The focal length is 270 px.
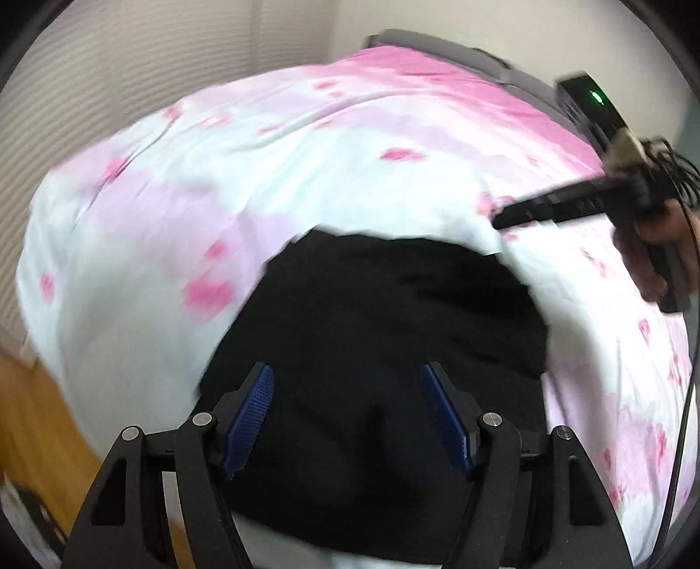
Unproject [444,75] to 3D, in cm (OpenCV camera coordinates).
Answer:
(48.1, -109.5, 93.1)

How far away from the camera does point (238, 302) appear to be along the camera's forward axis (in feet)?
0.690

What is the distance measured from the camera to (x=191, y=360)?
169mm

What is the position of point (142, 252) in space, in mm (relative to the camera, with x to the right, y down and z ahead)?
(-220, -47, 223)

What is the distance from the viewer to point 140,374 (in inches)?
5.96

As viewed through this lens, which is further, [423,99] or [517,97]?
[517,97]

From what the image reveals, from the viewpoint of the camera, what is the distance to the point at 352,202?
11.61 inches

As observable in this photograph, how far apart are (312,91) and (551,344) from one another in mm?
676

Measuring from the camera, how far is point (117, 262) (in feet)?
0.683

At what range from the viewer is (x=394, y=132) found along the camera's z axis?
1.350 feet

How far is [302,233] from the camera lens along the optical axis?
267mm

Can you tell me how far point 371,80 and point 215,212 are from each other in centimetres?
80.9

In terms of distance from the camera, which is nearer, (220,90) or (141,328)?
(141,328)

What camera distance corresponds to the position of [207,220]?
266 millimetres

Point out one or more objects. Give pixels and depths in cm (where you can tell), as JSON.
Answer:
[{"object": "pink-flowered bedding", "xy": [219, 175], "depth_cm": 30.0}, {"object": "pants", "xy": [372, 333]}]

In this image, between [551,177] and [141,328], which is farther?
[551,177]

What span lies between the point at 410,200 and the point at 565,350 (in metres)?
0.252

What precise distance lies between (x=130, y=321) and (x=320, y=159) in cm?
31.2
